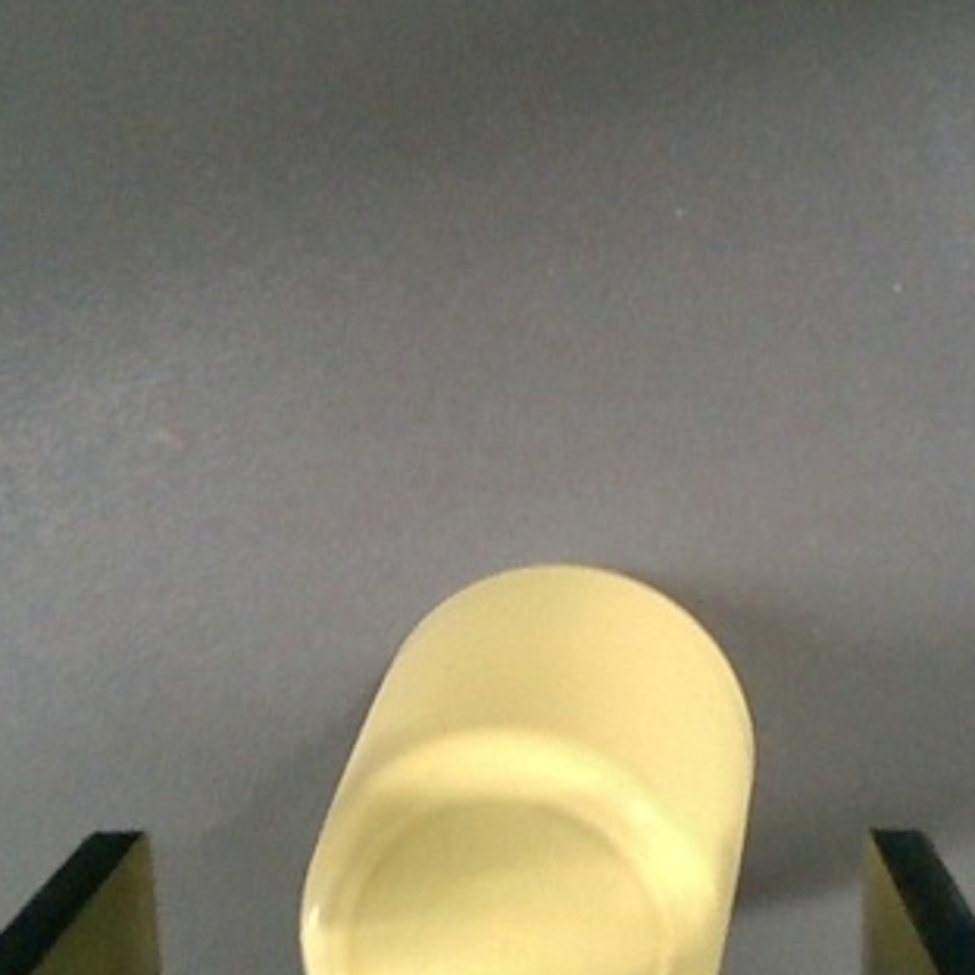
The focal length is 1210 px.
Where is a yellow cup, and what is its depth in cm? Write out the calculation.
Pixel: (532, 895)
Opposite edges: (337, 788), (728, 919)
Apparent size = sqrt((728 - 337)**2 + (919 - 788)**2) = 412 px
True size ~ 5.8 cm
Distance from the camera = focal length * true size / apparent size = 1210 * 5.8 / 412 = 17.0 cm
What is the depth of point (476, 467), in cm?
23.7
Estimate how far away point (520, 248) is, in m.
0.234
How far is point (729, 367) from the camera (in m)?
0.233
